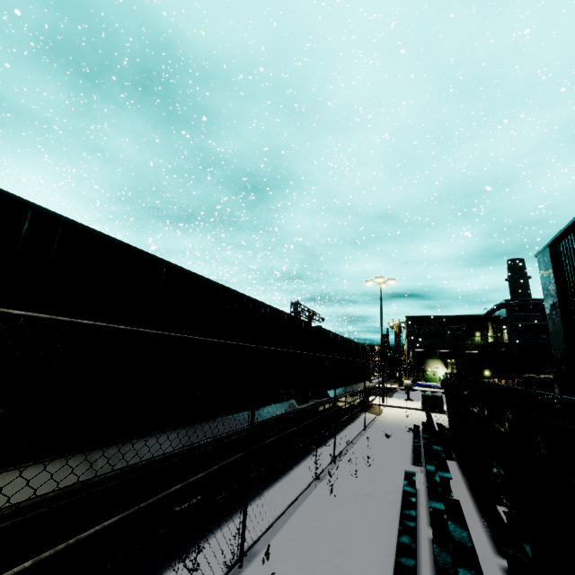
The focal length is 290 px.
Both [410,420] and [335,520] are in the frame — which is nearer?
[335,520]

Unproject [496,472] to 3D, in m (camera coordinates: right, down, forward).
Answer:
(5.71, 5.05, 7.86)

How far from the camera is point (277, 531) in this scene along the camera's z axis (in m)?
5.02

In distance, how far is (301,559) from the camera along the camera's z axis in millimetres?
4359

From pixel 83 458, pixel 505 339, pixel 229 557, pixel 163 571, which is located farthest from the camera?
pixel 505 339

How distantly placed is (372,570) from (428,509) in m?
2.70

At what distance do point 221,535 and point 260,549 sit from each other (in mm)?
657

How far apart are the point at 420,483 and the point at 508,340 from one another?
5169 centimetres

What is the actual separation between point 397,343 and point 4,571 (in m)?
47.8

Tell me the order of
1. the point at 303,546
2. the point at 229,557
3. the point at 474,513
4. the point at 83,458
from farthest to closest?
the point at 474,513, the point at 303,546, the point at 229,557, the point at 83,458

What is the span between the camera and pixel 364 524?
542 centimetres

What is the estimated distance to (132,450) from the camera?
3.48 metres

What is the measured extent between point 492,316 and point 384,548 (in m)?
65.7

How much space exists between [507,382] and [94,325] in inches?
2330

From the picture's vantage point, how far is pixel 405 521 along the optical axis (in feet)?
16.0

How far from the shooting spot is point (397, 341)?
45531 millimetres

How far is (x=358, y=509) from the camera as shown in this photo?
5.95 metres

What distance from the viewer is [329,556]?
14.6 ft

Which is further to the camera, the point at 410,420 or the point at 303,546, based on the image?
the point at 410,420

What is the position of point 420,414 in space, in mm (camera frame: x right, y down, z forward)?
(8737, 8326, 18828)

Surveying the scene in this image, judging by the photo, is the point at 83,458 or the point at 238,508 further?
the point at 238,508

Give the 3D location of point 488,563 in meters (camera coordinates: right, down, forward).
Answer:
(3.15, 4.33, 4.51)

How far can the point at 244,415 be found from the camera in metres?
5.80
